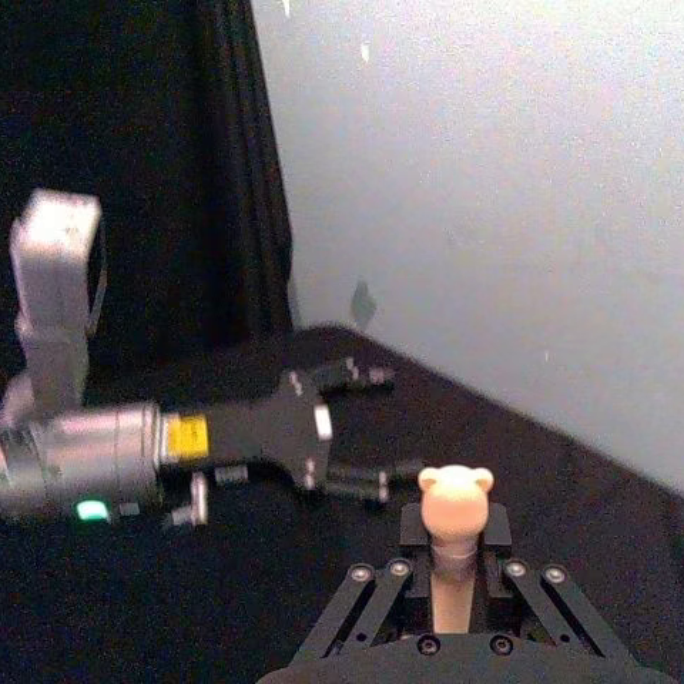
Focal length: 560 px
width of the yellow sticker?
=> Just about 0.021 meters.
